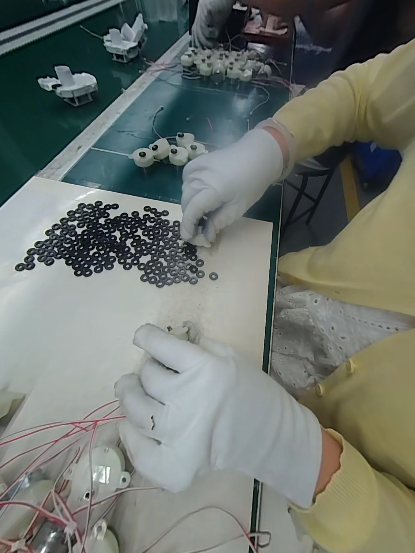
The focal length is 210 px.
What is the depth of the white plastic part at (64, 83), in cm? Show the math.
Endpoints: (46, 76), (91, 101)
True span: about 10.8 cm
Span in pixels = sqrt((91 - 46)^2 + (101 - 76)^2) = 51 px
Depth = focal length * true span / span in pixels = 210 * 10.8 / 51 = 44.5 cm
